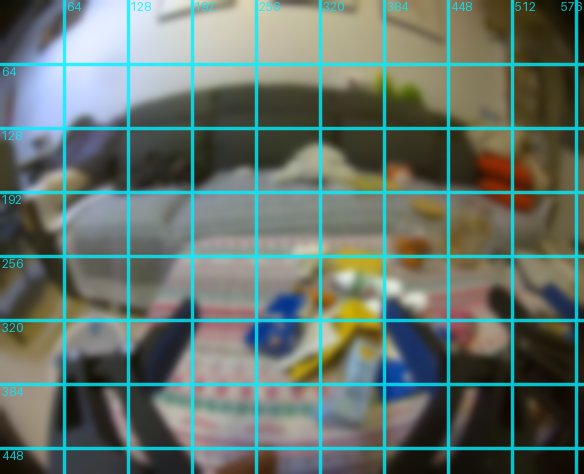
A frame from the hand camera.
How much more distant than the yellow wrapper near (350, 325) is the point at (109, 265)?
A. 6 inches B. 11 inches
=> B
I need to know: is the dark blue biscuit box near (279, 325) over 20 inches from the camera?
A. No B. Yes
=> A
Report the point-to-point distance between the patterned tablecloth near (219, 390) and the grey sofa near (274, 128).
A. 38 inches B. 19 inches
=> A
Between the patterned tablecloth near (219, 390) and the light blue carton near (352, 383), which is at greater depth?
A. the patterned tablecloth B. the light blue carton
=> A
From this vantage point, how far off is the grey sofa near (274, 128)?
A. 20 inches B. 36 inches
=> B
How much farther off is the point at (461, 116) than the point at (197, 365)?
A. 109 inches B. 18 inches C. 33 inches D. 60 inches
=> C
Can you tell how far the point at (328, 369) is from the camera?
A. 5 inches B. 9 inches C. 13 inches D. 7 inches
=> B
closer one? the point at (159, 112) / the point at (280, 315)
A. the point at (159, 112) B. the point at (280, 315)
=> B
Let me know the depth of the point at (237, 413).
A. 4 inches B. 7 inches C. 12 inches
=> B
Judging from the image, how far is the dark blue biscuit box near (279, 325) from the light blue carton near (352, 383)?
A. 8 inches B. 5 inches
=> B
